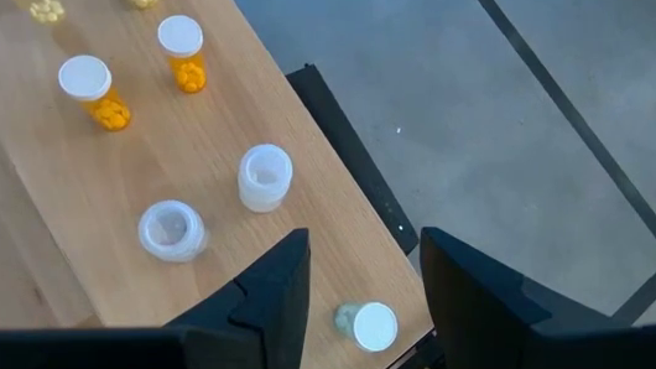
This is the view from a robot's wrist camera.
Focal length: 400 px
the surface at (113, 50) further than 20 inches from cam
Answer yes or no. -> no
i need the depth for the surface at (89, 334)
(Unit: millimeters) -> 36 millimeters from the camera.
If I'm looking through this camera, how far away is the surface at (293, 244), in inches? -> That's 3.7 inches.
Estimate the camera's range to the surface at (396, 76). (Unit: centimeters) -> 151.9 centimeters from the camera.
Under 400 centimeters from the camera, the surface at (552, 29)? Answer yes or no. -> yes
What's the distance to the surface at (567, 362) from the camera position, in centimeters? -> I'd estimate 5.0 centimeters.
